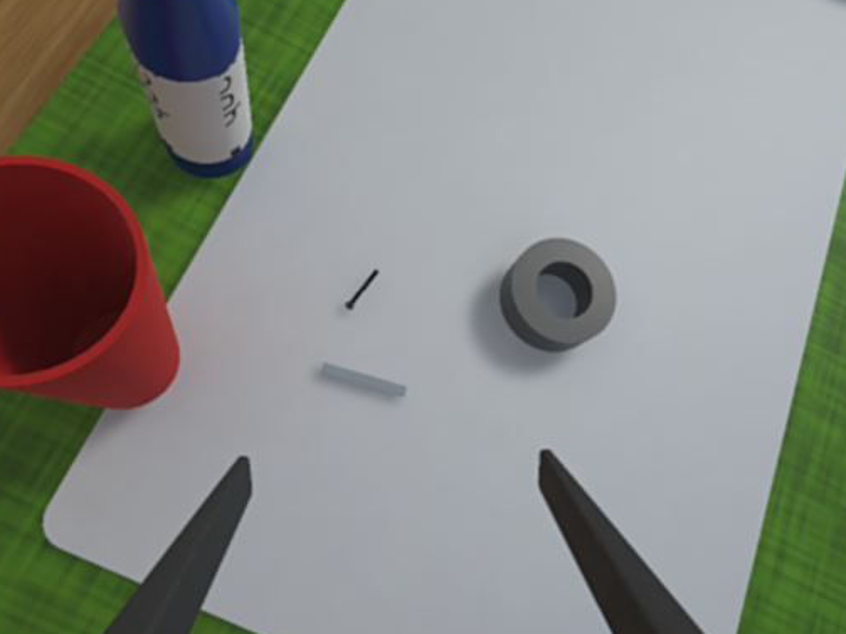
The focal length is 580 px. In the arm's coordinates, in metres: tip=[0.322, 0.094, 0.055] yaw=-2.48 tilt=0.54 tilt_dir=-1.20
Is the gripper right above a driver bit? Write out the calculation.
Driver bit: pixel (364, 379)
Going straight down, the gripper lands at: (352, 483)
Offset right in the image ≈ 0.006 m
Offset up in the image ≈ 0.051 m
Image right, in the arm's axes = (cos(yaw), sin(yaw)) = (cos(-2.48), sin(-2.48)) = (-0.789, -0.614)
Image up, in the arm's axes = (-sin(yaw), cos(yaw)) = (0.614, -0.789)
Move = offset right * image right + offset up * image up = 0.006 * (-0.789, -0.614) + 0.051 * (0.614, -0.789) = (0.027, -0.044) m
New position = tip + move = (0.322, 0.094) + (0.027, -0.044) = (0.349, 0.050) m
Distance to move = sqrt(0.027^2 + (-0.044)^2) = 0.052 m
Lined up (within 0.02 m)? 0.052 >= 0.02, so no
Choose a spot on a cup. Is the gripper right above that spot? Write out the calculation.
Cup: pixel (42, 285)
Going straight down, the gripper lands at: (352, 483)
Offset right in the image ≈ -0.130 m
Offset up in the image ≈ 0.079 m
Image right, in the arm's axes = (cos(yaw), sin(yaw)) = (cos(-2.48), sin(-2.48)) = (-0.789, -0.614)
Image up, in the arm's axes = (-sin(yaw), cos(yaw)) = (0.614, -0.789)
Move = offset right * image right + offset up * image up = -0.130 * (-0.789, -0.614) + 0.079 * (0.614, -0.789) = (0.151, 0.017) m
New position = tip + move = (0.322, 0.094) + (0.151, 0.017) = (0.473, 0.111) m
Distance to move = sqrt(0.151^2 + 0.017^2) = 0.152 m
Lined up (within 0.02 m)? 0.152 >= 0.02, so no
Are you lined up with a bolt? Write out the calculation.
Bolt: pixel (360, 291)
Going straight down, the gripper lands at: (352, 483)
Offset right in the image ≈ 0.004 m
Offset up in the image ≈ 0.098 m
Image right, in the arm's axes = (cos(yaw), sin(yaw)) = (cos(-2.48), sin(-2.48)) = (-0.789, -0.614)
Image up, in the arm's axes = (-sin(yaw), cos(yaw)) = (0.614, -0.789)
Move = offset right * image right + offset up * image up = 0.004 * (-0.789, -0.614) + 0.098 * (0.614, -0.789) = (0.057, -0.080) m
New position = tip + move = (0.322, 0.094) + (0.057, -0.080) = (0.379, 0.014) m
Distance to move = sqrt(0.057^2 + (-0.080)^2) = 0.098 m
Lined up (within 0.02 m)? 0.098 >= 0.02, so no
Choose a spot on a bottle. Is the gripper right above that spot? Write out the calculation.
Bottle: pixel (184, 34)
Going straight down, the gripper lands at: (352, 483)
Offset right in the image ≈ -0.072 m
Offset up in the image ≈ 0.165 m
Image right, in the arm's axes = (cos(yaw), sin(yaw)) = (cos(-2.48), sin(-2.48)) = (-0.789, -0.614)
Image up, in the arm's axes = (-sin(yaw), cos(yaw)) = (0.614, -0.789)
Move = offset right * image right + offset up * image up = -0.072 * (-0.789, -0.614) + 0.165 * (0.614, -0.789) = (0.158, -0.086) m
New position = tip + move = (0.322, 0.094) + (0.158, -0.086) = (0.480, 0.008) m
Distance to move = sqrt(0.158^2 + (-0.086)^2) = 0.180 m
Lined up (within 0.02 m)? 0.180 >= 0.02, so no
